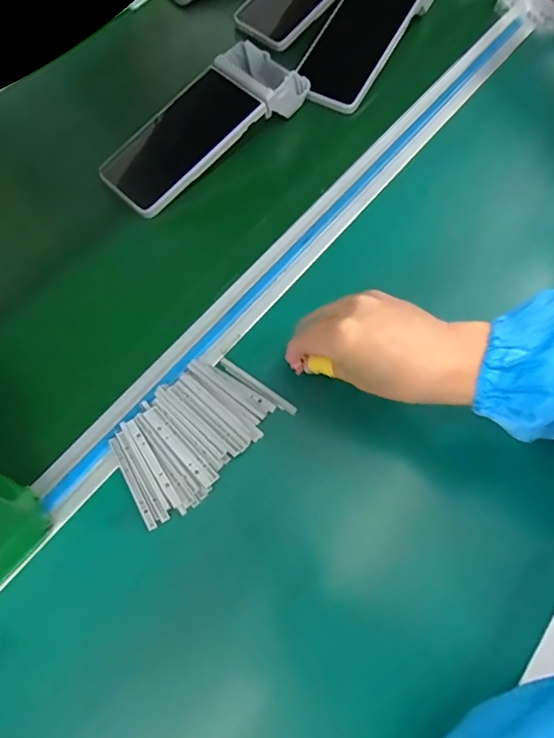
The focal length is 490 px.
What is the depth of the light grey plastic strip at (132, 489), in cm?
35.5
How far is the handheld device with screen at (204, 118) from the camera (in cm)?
48.5
